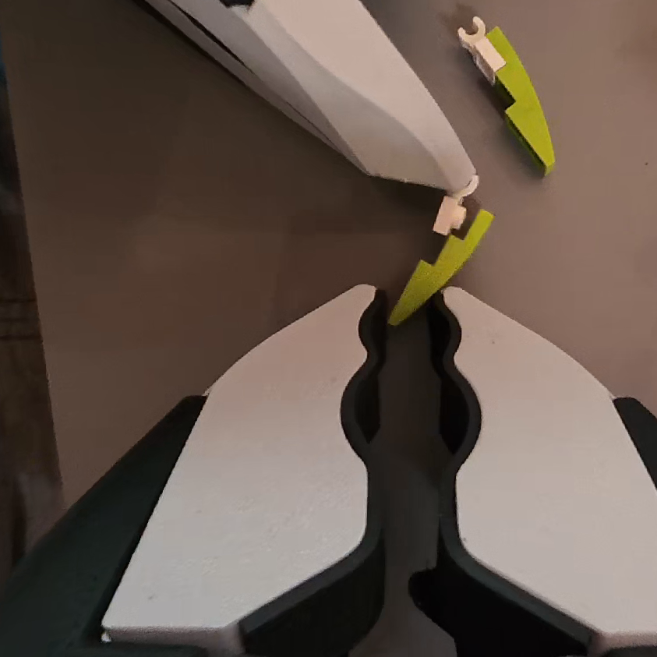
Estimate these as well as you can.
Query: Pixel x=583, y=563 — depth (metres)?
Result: Maybe 0.067 metres.
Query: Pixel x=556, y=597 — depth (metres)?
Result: Maybe 0.064 metres.
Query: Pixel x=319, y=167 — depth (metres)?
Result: Maybe 0.155 metres.
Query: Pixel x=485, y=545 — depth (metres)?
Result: Maybe 0.070 metres.
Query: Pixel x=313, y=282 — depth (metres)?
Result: Maybe 0.155 metres.
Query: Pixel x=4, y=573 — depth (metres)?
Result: Maybe 0.224 metres.
